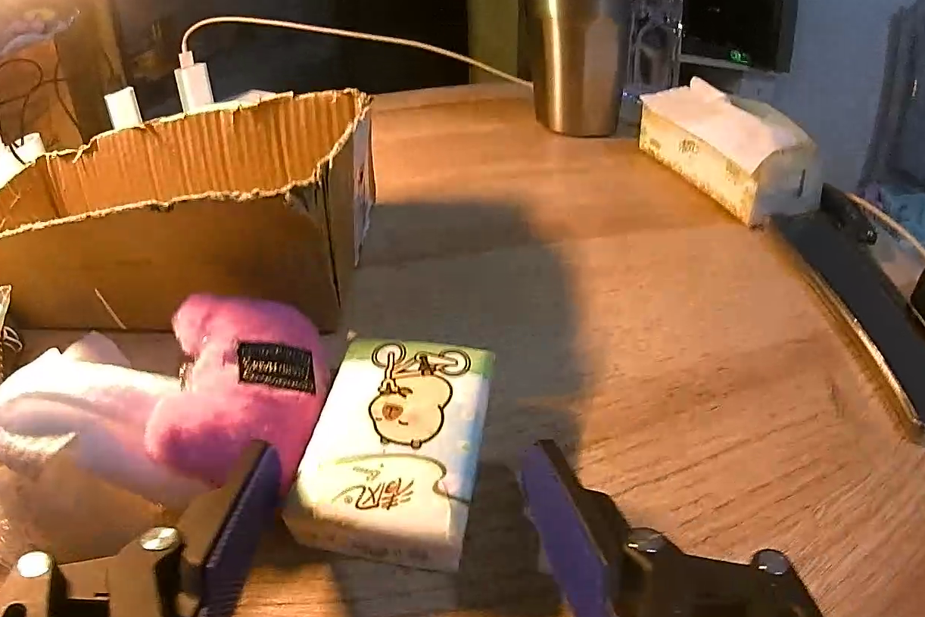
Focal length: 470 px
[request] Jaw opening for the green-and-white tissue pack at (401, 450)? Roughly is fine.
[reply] 45 mm.
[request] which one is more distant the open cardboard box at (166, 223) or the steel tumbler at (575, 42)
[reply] The steel tumbler.
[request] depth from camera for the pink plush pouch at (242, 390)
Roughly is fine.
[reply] 126 mm.
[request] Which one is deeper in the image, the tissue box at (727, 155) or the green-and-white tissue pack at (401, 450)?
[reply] The tissue box.
